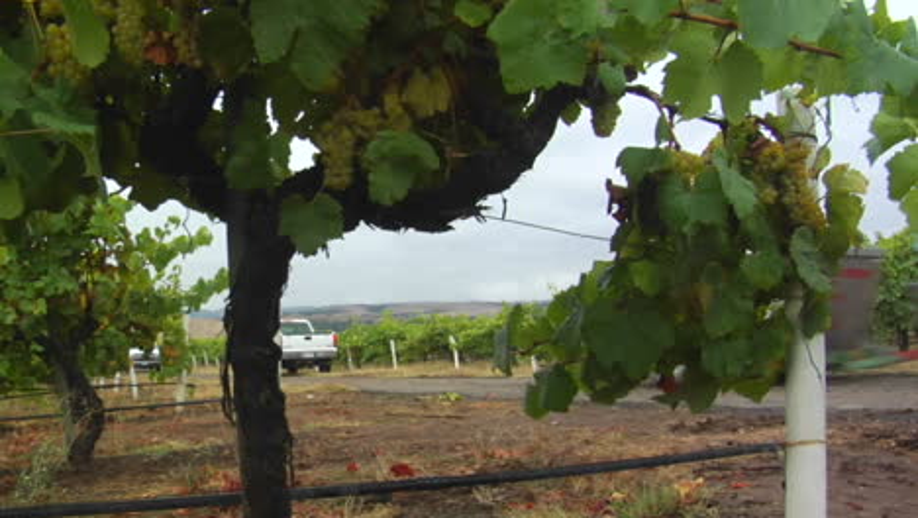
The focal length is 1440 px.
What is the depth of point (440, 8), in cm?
279.3
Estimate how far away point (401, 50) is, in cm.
280.2
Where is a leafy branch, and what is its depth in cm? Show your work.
Location: (736, 28)
Edges: (671, 12), (842, 55)
Size in the image = √((842 - 671)² + (55 - 12)²) = 176 px
Actual size ≈ 31.9 cm
Distance = focal length × actual size / size in the image = 1440 × 31.9 / 176 = 261.0 cm
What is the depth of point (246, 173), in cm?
278.7
